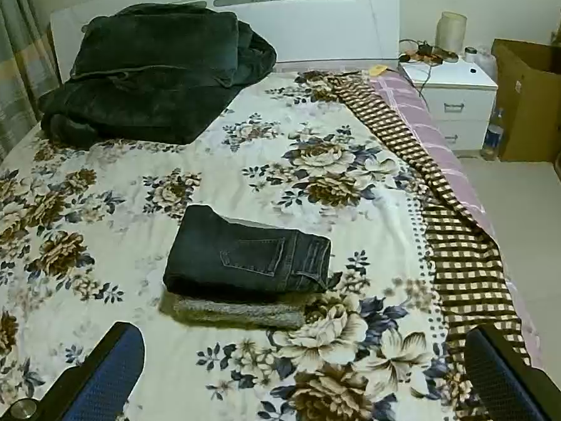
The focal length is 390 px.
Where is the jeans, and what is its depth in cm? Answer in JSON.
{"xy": [219, 257], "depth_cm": 75.9}
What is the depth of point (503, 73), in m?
1.80
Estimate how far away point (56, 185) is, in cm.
111.6
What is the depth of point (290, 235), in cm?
81.9
